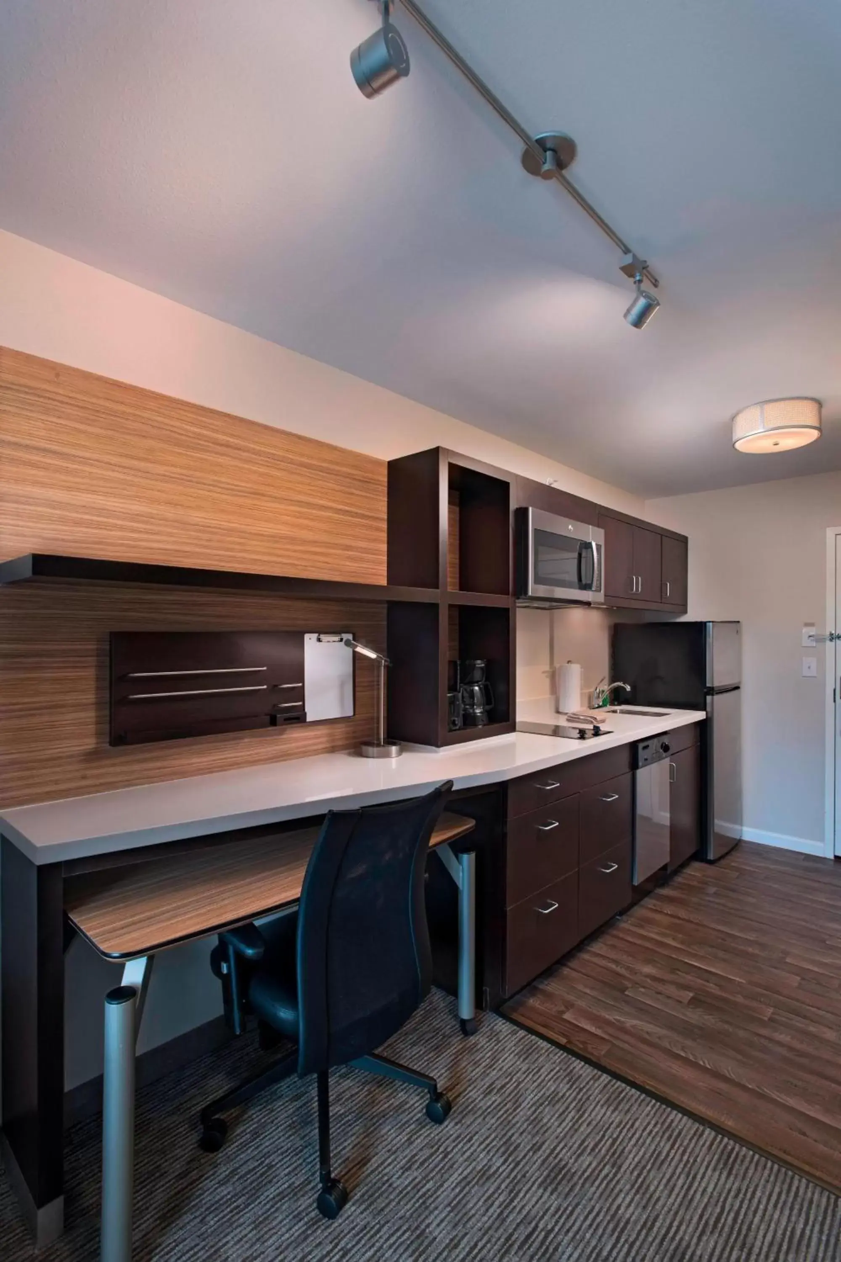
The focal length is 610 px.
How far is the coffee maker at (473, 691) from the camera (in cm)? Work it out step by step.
Edges: (469, 660), (471, 727)
Actual span: about 30.8 cm
Span in pixels = sqrt((471 - 469)^2 + (727 - 660)^2) = 67 px
Depth = focal length * actual span / span in pixels = 610 * 30.8 / 67 = 280.4 cm
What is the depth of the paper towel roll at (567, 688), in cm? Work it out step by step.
Edges: (568, 662), (568, 714)
Actual span: about 30.6 cm
Span in pixels = 714 - 662 = 52 px
Depth = focal length * actual span / span in pixels = 610 * 30.6 / 52 = 359.0 cm
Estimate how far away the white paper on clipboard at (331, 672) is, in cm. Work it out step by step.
Edges: (328, 634), (328, 720)
Actual span: about 33.5 cm
Span in pixels = 720 - 634 = 86 px
Depth = focal length * actual span / span in pixels = 610 * 33.5 / 86 = 237.6 cm
